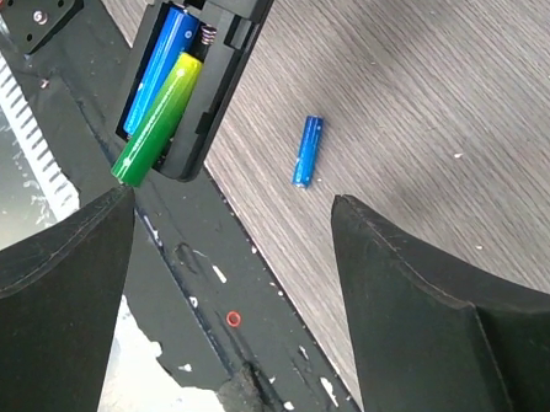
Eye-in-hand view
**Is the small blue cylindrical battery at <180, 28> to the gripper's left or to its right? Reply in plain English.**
Pretty sure it's left.

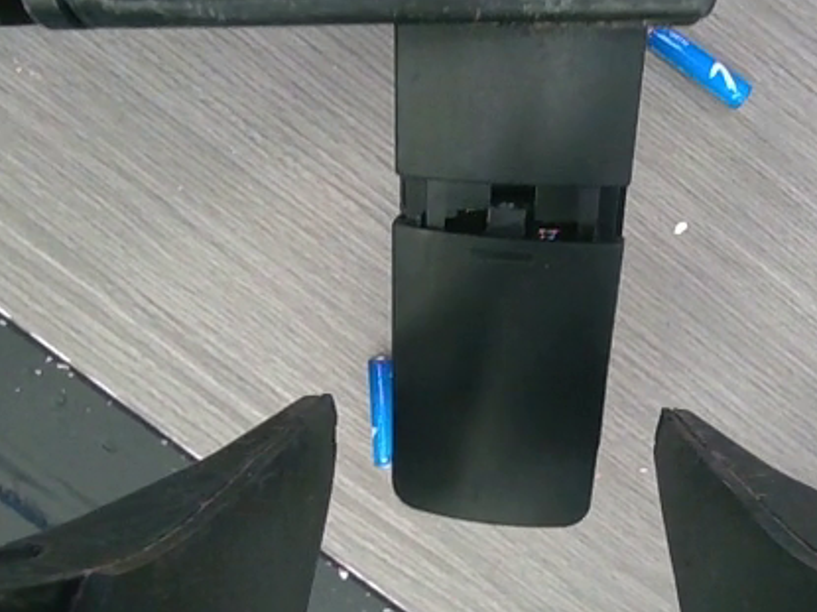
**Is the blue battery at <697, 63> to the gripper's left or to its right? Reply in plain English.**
Pretty sure it's right.

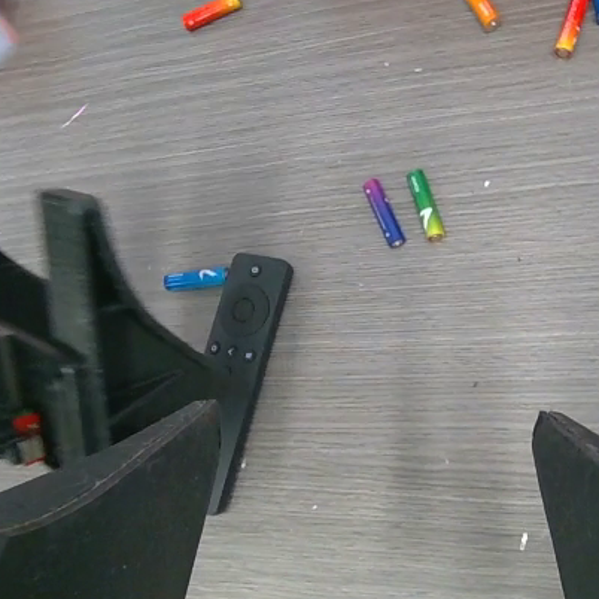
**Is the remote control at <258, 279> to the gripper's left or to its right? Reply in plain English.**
Pretty sure it's left.

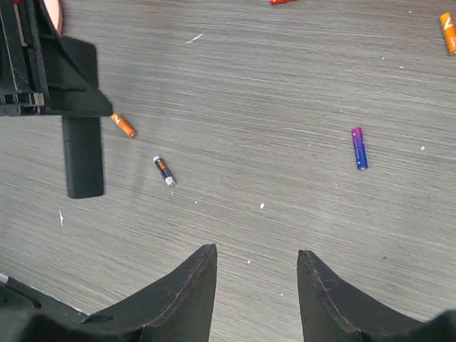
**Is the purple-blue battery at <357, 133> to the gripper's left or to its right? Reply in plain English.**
Pretty sure it's right.

